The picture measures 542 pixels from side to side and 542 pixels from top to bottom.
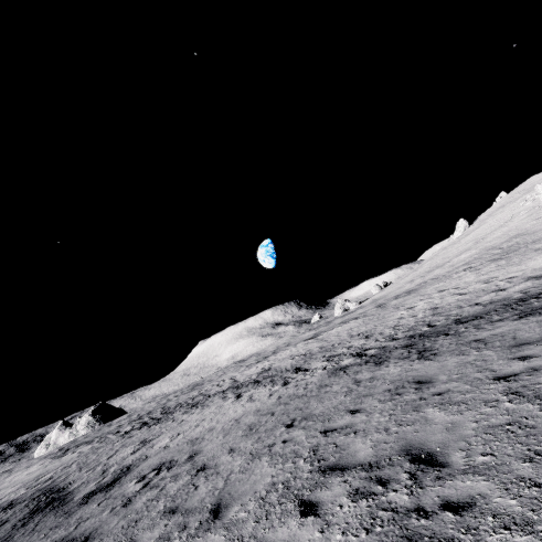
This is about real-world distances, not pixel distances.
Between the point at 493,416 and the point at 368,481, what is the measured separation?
93.0 inches

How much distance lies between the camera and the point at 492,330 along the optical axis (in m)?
11.1

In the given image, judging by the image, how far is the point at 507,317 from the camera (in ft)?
39.6

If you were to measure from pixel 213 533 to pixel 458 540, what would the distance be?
4.18 meters

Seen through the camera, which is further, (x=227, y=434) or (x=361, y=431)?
(x=227, y=434)

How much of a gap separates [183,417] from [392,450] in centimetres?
2181

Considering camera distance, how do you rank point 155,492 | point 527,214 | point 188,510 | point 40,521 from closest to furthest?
point 188,510, point 155,492, point 40,521, point 527,214

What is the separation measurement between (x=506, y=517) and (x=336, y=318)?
2819 inches

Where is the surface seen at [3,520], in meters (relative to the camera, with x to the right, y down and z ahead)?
(-12.08, 11.39, 15.75)

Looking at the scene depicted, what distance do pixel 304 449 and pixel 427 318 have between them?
14661 millimetres

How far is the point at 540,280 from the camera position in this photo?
51.9 ft

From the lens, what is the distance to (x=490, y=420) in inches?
218

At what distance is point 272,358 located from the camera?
44413mm

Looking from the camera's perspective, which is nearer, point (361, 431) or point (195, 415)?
point (361, 431)

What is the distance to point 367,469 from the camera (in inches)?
224

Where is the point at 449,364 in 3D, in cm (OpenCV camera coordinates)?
(498, 265, 950)

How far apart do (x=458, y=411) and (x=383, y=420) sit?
1.73 metres

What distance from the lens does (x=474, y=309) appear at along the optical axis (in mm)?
16305

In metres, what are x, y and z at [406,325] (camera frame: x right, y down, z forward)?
(8.29, 3.39, 21.05)

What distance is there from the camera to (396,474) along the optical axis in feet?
16.9

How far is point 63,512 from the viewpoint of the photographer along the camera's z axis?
1218 centimetres

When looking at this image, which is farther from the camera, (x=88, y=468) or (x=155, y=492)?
(x=88, y=468)

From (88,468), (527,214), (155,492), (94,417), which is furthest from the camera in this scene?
(94,417)
